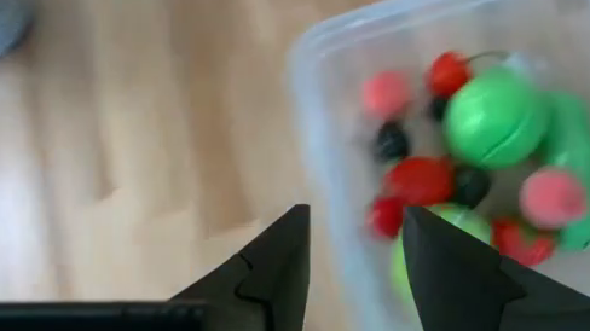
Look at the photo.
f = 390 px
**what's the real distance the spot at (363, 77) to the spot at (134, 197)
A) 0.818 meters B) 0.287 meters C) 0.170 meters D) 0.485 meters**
C

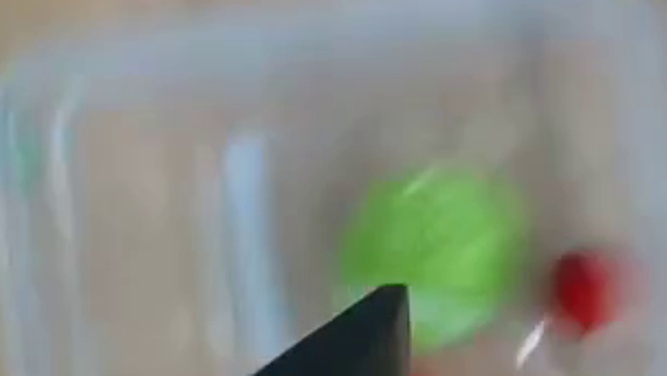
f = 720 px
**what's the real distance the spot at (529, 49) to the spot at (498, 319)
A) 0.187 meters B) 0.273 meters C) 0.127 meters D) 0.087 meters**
D

